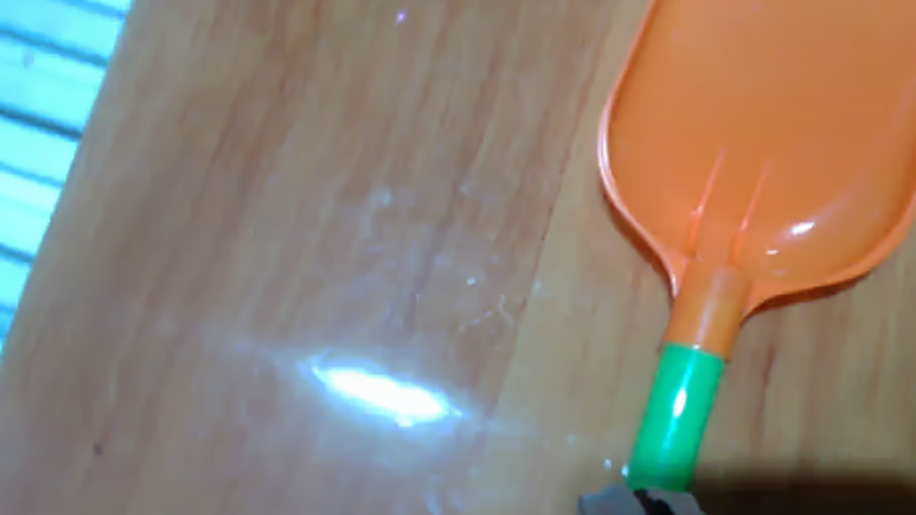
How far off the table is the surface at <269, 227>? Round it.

About 0 centimeters

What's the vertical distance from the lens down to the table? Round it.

About 29 centimeters

